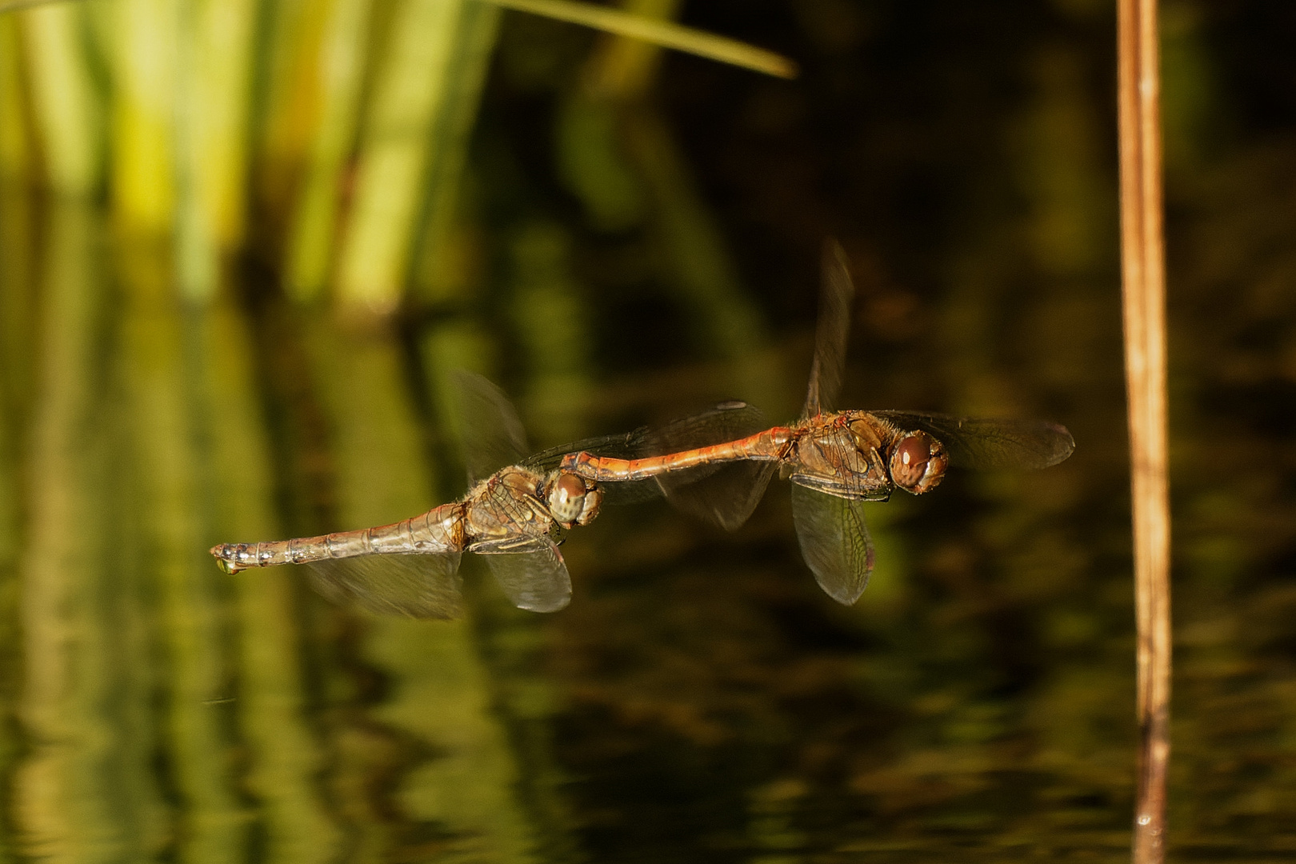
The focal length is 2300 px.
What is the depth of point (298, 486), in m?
0.307
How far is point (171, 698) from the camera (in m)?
0.245
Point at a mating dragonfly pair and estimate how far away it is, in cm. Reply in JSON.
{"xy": [671, 469], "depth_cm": 23.7}
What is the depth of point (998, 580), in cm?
26.1
